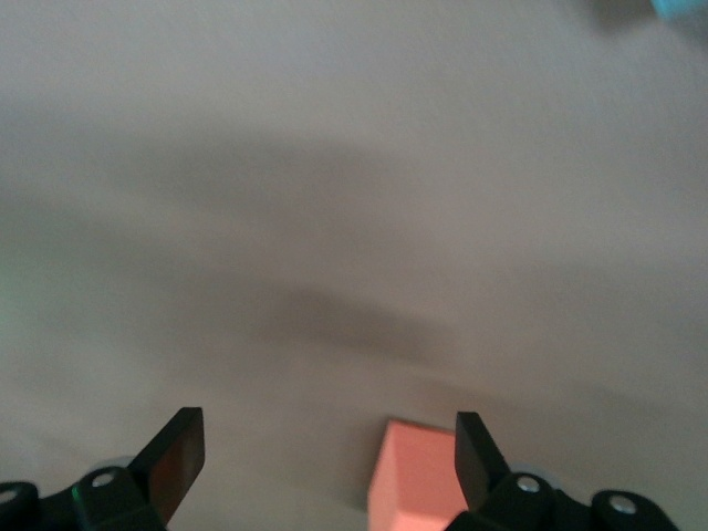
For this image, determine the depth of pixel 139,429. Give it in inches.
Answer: 11.9 inches
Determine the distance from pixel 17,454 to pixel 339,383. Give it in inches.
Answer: 11.0 inches
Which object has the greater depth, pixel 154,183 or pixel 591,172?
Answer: pixel 154,183
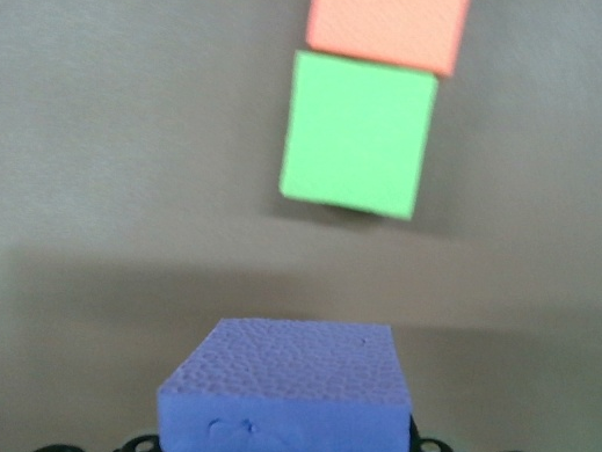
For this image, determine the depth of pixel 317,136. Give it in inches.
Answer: 7.6 inches
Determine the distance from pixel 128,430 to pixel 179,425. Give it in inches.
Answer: 8.8 inches
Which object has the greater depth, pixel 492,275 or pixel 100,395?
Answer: pixel 100,395
